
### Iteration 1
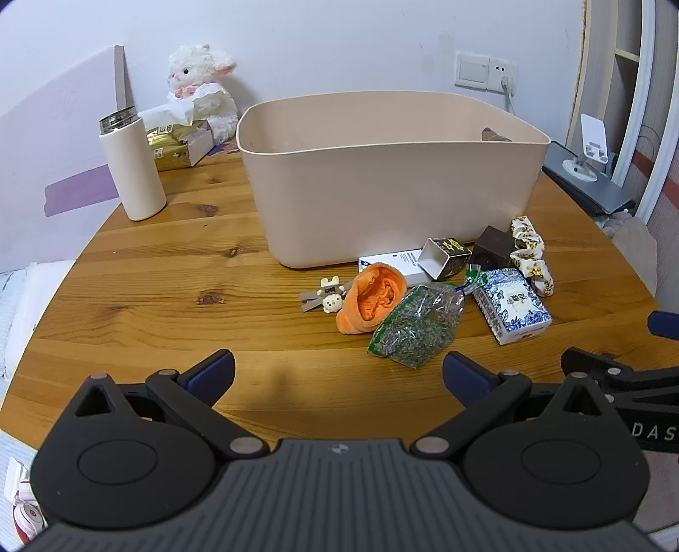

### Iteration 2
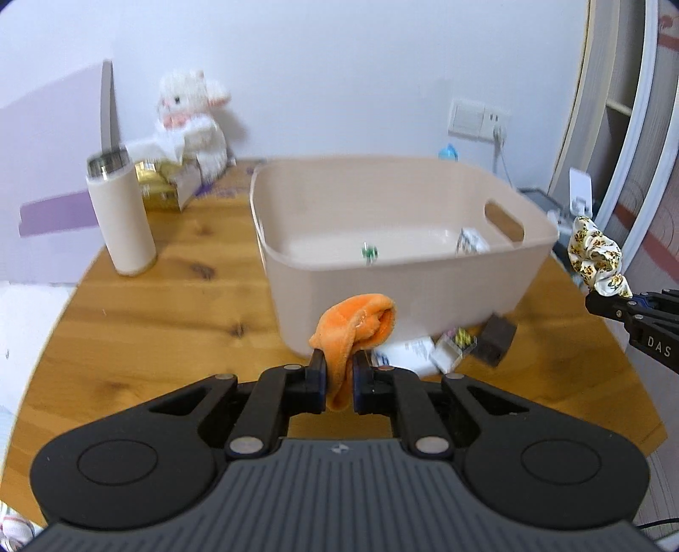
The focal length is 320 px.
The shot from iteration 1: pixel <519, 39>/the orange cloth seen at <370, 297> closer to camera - The orange cloth seen at <370, 297>.
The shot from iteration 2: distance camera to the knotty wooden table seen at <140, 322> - 0.291 m.
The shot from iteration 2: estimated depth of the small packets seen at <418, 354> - 0.274 m.
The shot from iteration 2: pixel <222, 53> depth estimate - 0.498 m.
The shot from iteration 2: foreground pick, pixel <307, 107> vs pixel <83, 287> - Pixel <83, 287>.
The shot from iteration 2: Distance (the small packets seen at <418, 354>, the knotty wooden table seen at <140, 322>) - 0.287 m.
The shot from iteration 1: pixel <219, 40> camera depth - 0.515 m.
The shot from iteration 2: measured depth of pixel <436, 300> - 0.248 m.
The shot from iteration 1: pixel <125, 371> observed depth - 0.207 m.
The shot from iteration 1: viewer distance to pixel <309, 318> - 0.247 m.
